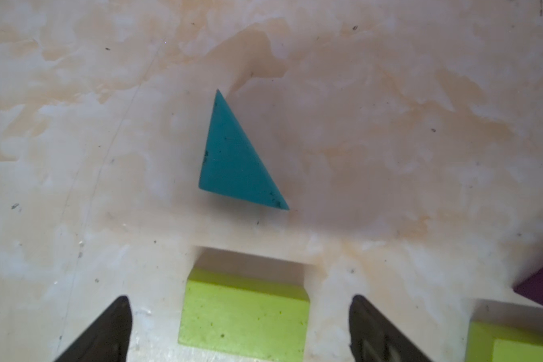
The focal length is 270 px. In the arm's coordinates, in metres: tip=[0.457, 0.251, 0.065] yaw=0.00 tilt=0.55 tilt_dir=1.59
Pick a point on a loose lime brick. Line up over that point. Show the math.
Loose lime brick: pixel (245, 316)
Going straight down, the gripper lands at: (238, 278)
Gap right in the image ≈ 0.004 m
Gap up in the image ≈ -0.015 m
Image right, in the arm's axes = (cos(yaw), sin(yaw)) = (cos(0.00), sin(0.00)) = (1.000, 0.000)
Image up, in the arm's axes = (-sin(yaw), cos(yaw)) = (0.000, 1.000)
Move = gap right × image right + gap up × image up = 0.004 × (1.000, 0.000) + (-0.015) × (0.000, 1.000) = (0.004, -0.015) m
Target = tip + move = (0.457, 0.251) + (0.004, -0.015) = (0.461, 0.236) m
Length of the move = √(0.004² + (-0.015)²) = 0.016 m
Lined up before the move (within 0.02 m)? 0.016 < 0.02, so yes
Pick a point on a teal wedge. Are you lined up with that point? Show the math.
Teal wedge: pixel (234, 157)
Going straight down, the gripper lands at: (238, 278)
Gap right in the image ≈ -0.002 m
Gap up in the image ≈ 0.054 m
Image right, in the arm's axes = (cos(yaw), sin(yaw)) = (cos(0.00), sin(0.00)) = (1.000, 0.000)
Image up, in the arm's axes = (-sin(yaw), cos(yaw)) = (0.000, 1.000)
Move = gap right × image right + gap up × image up = -0.002 × (1.000, 0.000) + 0.054 × (0.000, 1.000) = (-0.002, 0.054) m
Target = tip + move = (0.457, 0.251) + (-0.002, 0.054) = (0.455, 0.305) m
Length of the move = √((-0.002)² + 0.054²) = 0.054 m
Lined up (within 0.02 m)? 0.054 ≥ 0.02, so no
